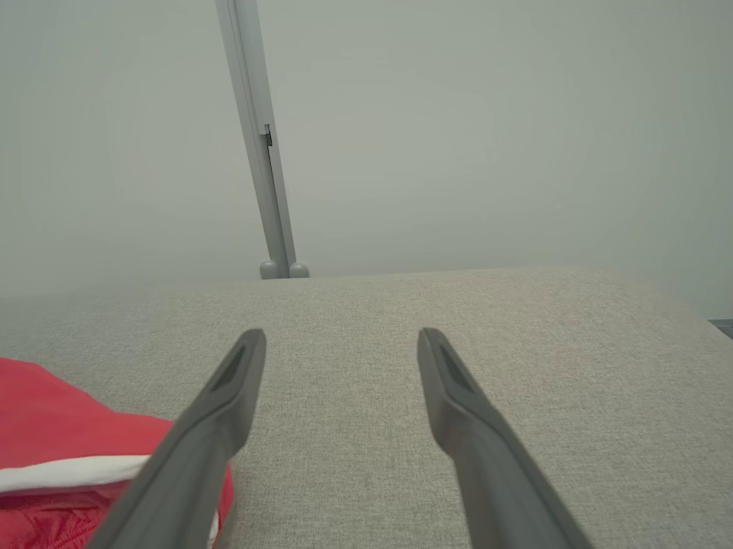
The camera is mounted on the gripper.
[INFO] depth diff the spot at (531,367) - the spot at (428,480) (m): 0.087
[INFO] line length the spot at (531,367) to the spot at (348,488) (m): 0.176
[INFO] the spot at (348,488) depth from viewpoint (m): 0.212
[INFO] the spot at (14,37) camera distance (m): 0.573
